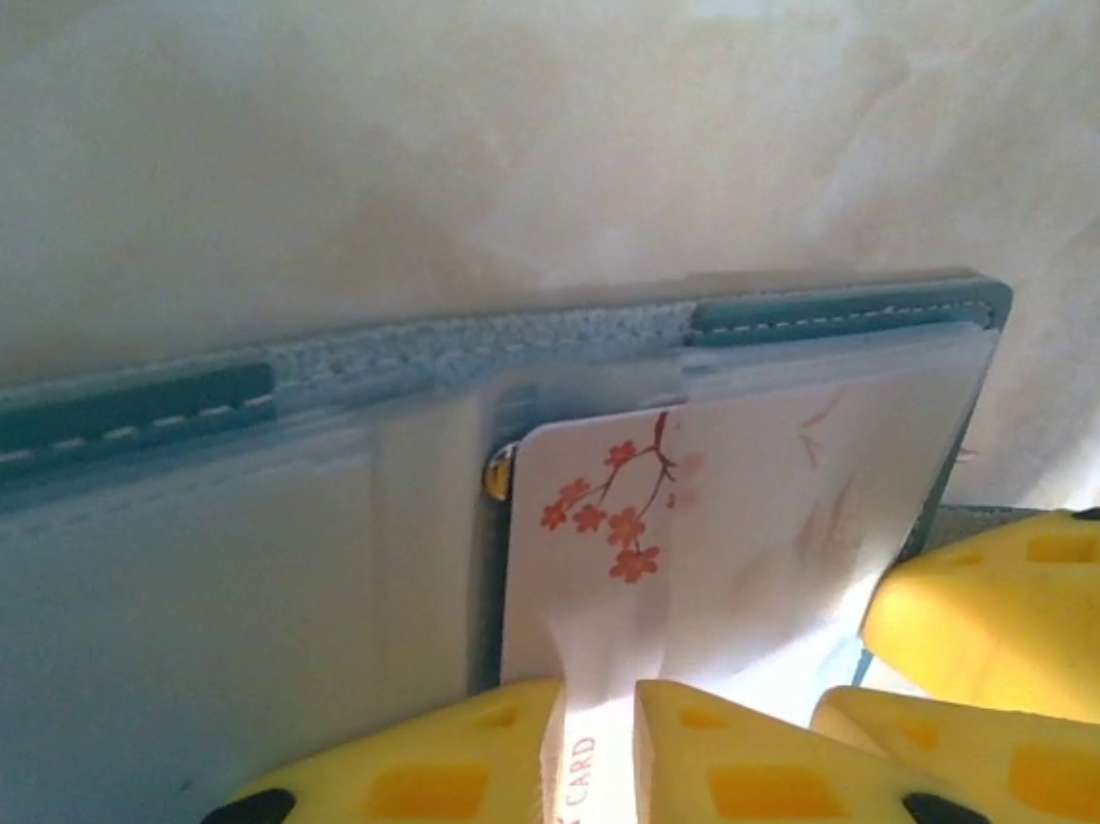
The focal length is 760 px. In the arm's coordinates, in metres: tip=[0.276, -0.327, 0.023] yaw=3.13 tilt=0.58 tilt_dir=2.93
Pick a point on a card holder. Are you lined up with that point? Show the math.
Card holder: pixel (249, 576)
Spot straight below the gripper: (593, 709)
Gap right in the picture ≈ -0.032 m
Gap up in the picture ≈ 0.035 m
Picture right, in the arm's axes = (cos(yaw), sin(yaw)) = (cos(3.13), sin(3.13)) = (-1.000, 0.012)
Picture up, in the arm's axes = (-sin(yaw), cos(yaw)) = (-0.012, -1.000)
Move = gap right * picture right + gap up * picture up = -0.032 * (-1.000, 0.012) + 0.035 * (-0.012, -1.000) = (0.032, -0.035) m
Target = tip + move = (0.276, -0.327) + (0.032, -0.035) = (0.308, -0.362) m
Length of the move = sqrt(0.032^2 + (-0.035)^2) = 0.047 m
Lined up (within 0.02 m)? 0.047 >= 0.02, so no
